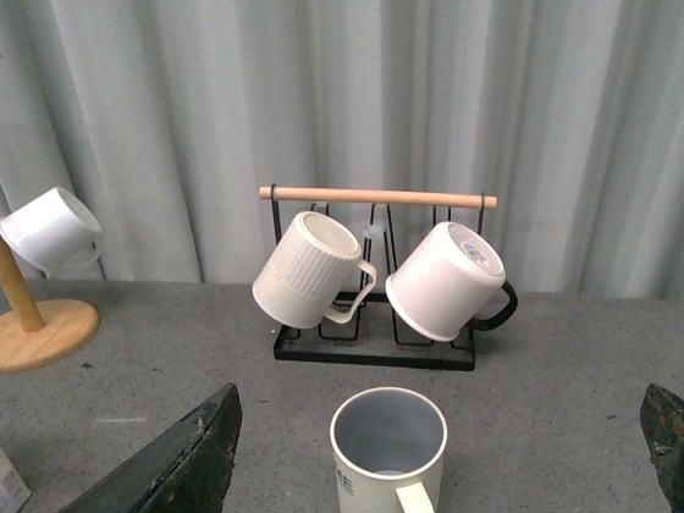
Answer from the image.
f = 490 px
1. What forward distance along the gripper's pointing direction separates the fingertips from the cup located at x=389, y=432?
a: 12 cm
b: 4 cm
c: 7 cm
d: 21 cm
d
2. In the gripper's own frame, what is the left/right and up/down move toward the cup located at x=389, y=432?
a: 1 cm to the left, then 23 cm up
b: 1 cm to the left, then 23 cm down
b
